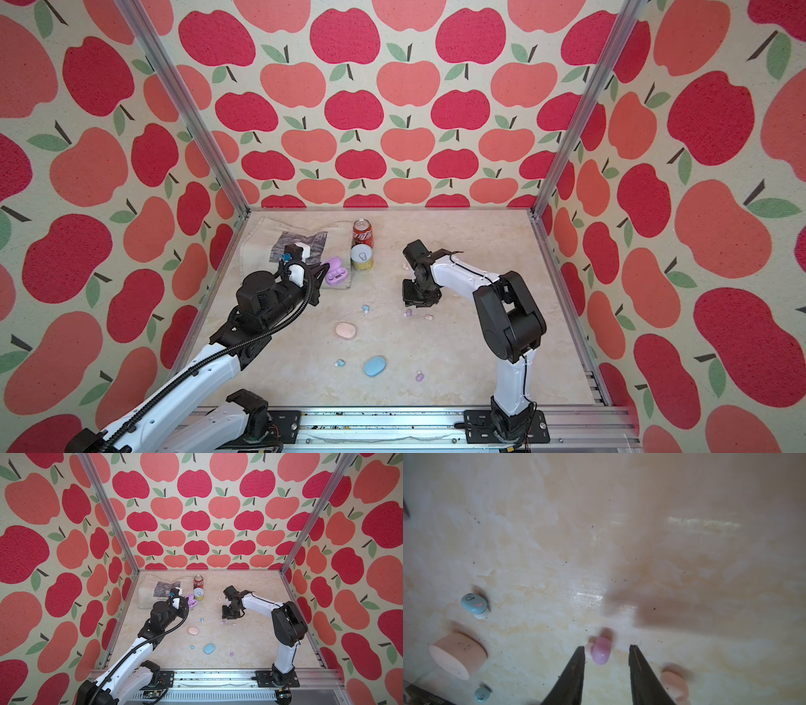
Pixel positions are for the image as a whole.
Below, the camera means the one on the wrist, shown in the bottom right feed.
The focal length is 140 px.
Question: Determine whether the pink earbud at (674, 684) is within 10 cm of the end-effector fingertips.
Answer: yes

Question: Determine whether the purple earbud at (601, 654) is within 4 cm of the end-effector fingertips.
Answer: yes

